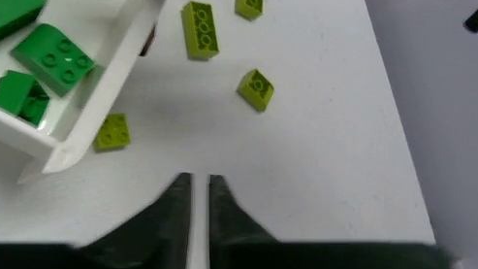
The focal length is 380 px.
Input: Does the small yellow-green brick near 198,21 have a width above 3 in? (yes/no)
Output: no
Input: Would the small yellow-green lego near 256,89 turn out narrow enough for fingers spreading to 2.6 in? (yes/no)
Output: yes
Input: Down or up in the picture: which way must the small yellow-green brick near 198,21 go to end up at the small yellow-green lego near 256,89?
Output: down
